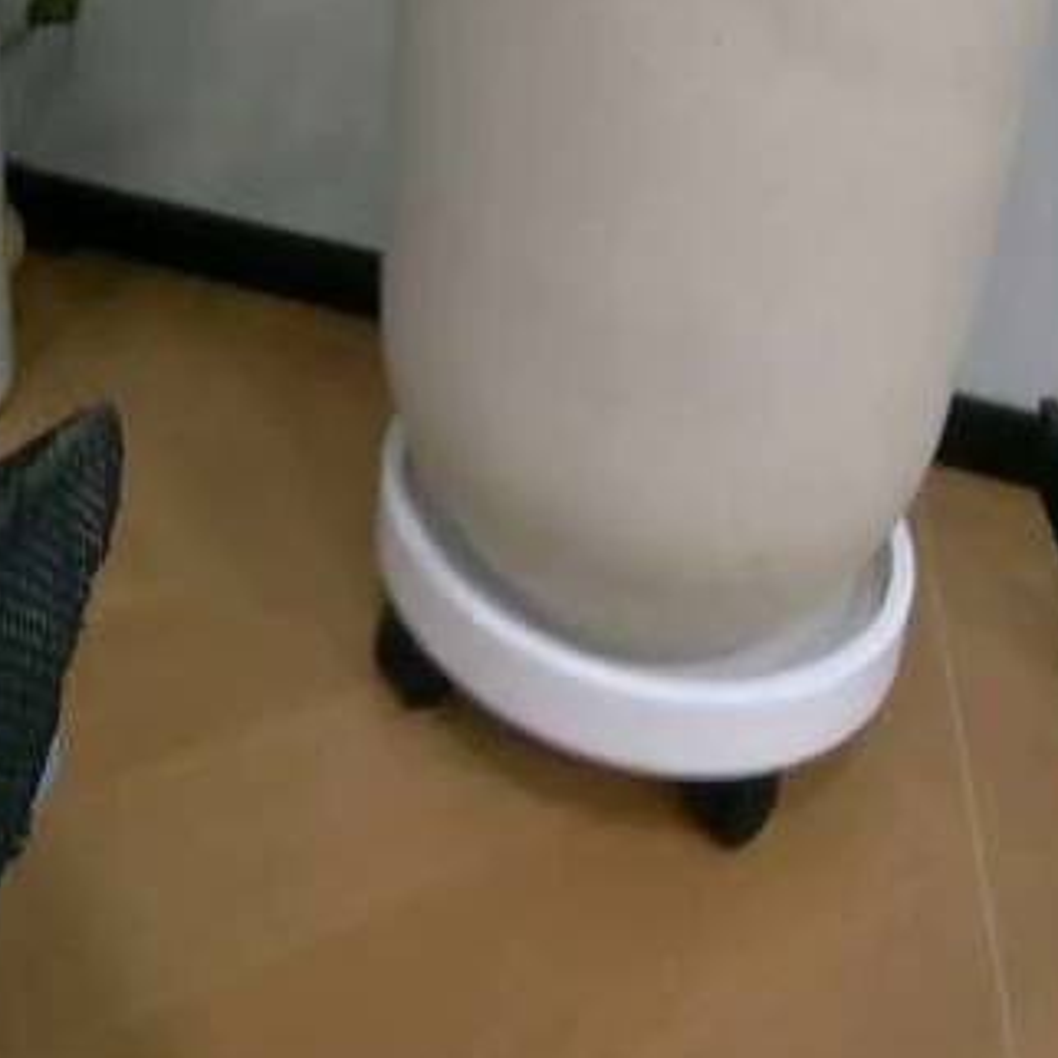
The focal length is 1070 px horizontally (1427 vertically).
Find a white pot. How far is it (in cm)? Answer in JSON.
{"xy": [704, 165], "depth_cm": 51.3}
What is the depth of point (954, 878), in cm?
70.0
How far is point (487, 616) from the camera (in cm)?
65.7
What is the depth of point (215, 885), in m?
0.64
